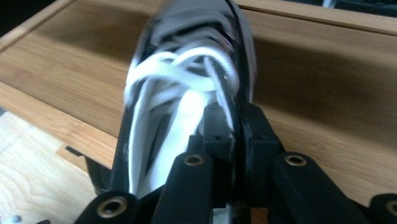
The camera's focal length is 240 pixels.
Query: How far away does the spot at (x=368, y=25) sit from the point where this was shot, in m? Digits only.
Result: 0.209
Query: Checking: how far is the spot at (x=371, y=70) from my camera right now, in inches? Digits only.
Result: 7.2
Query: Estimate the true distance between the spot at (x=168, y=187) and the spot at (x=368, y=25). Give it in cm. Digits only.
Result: 23.7
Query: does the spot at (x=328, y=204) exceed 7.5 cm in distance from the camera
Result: no
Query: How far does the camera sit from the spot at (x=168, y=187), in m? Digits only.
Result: 0.061
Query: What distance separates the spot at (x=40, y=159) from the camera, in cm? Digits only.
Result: 41.2
